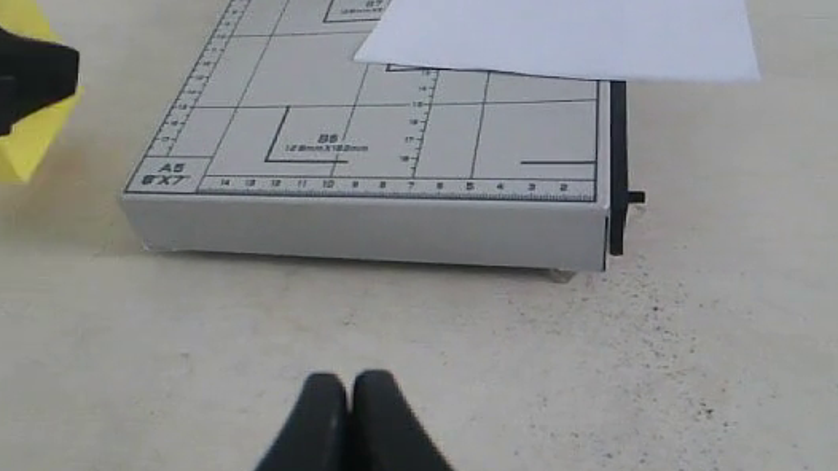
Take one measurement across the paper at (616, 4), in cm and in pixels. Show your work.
Physical size: about 14.1 cm
Endpoints: (391, 4), (744, 4)
Apparent size = 744 - 391 = 353 px
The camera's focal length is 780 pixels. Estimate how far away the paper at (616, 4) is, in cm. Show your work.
Depth = focal length * physical size / apparent size = 780 * 14.1 / 353 = 31.2 cm
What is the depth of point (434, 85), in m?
0.305
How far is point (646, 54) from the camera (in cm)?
29.2
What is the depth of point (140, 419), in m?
0.272
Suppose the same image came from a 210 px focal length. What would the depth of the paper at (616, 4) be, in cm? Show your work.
Depth = focal length * physical size / apparent size = 210 * 14.1 / 353 = 8.4 cm
